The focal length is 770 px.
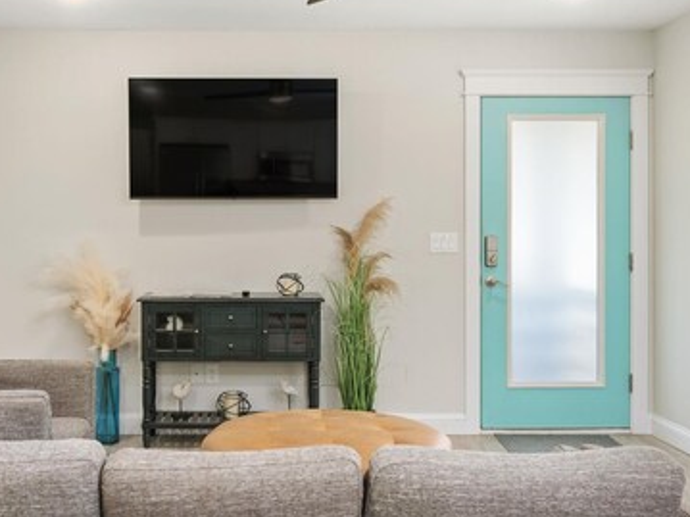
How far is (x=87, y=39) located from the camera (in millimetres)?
4594

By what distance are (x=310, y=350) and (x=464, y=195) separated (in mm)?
1394

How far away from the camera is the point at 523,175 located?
4951 mm

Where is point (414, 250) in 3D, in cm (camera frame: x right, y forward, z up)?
(42, 491, 5)

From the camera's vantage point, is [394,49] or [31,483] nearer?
[31,483]

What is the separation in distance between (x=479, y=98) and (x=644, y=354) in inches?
74.7

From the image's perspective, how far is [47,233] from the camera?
4618mm

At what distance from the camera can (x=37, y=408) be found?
2.64 m

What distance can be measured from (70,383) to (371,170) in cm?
230

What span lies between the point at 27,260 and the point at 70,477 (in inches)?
136

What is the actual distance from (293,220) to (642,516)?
3.42 m

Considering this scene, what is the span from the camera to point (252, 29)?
4695mm

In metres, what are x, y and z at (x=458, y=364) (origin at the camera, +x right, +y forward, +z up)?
(0.69, 4.96, -0.66)

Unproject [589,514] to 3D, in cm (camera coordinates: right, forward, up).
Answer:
(47, 158, -49)

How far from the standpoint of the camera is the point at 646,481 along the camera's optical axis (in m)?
1.60

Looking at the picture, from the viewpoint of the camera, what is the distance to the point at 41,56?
15.0ft

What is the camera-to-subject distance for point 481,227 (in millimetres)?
4932

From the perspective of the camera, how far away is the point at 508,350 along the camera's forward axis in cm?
498

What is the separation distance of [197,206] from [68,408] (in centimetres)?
166

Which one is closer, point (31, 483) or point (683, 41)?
point (31, 483)
